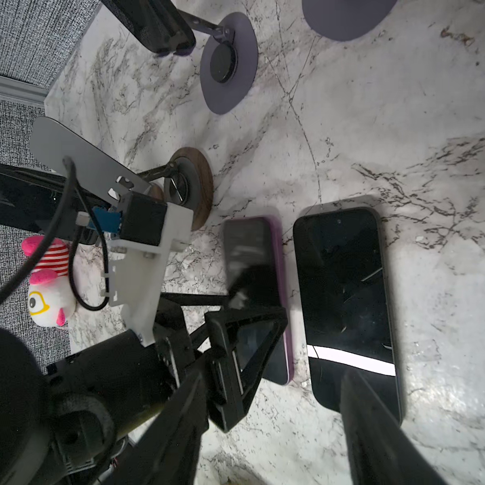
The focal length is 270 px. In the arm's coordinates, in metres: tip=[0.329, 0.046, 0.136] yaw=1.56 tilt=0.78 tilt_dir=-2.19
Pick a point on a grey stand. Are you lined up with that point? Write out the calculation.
Grey stand: at (342, 21)
Spot straight below the gripper: (373, 304)
Error right in the image ~ -0.026 m
Error up in the image ~ 0.187 m
Image right, in the arm's axes = (cos(yaw), sin(yaw)) = (cos(1.56), sin(1.56)) = (0.011, 1.000)
Image up, in the arm's axes = (-sin(yaw), cos(yaw)) = (-1.000, 0.011)
Move = error right * image right + error up * image up = -0.026 * (0.011, 1.000) + 0.187 * (-1.000, 0.011) = (-0.187, -0.024) m
New position = tip + move = (0.329, 0.046) + (-0.187, -0.024) = (0.142, 0.022) m
Distance to move = sqrt((-0.187)**2 + (-0.024)**2) = 0.189 m
Lined up (within 0.02 m)? 0.189 >= 0.02, so no
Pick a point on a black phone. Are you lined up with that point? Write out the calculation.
Black phone: at (11, 196)
Spot straight below the gripper: (373, 304)
Error right in the image ~ -0.335 m
Error up in the image ~ 0.077 m
Image right, in the arm's axes = (cos(yaw), sin(yaw)) = (cos(1.56), sin(1.56)) = (0.011, 1.000)
Image up, in the arm's axes = (-sin(yaw), cos(yaw)) = (-1.000, 0.011)
Move = error right * image right + error up * image up = -0.335 * (0.011, 1.000) + 0.077 * (-1.000, 0.011) = (-0.081, -0.334) m
New position = tip + move = (0.329, 0.046) + (-0.081, -0.334) = (0.248, -0.288) m
Distance to move = sqrt((-0.081)**2 + (-0.334)**2) = 0.344 m
Lined up (within 0.02 m)? 0.344 >= 0.02, so no
